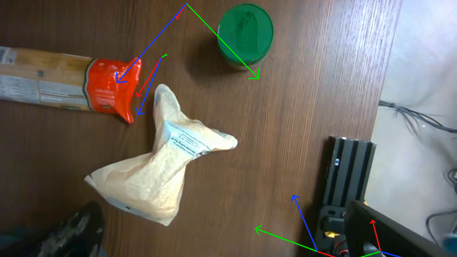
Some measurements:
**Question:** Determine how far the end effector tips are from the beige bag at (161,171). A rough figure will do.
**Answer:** About 23 cm

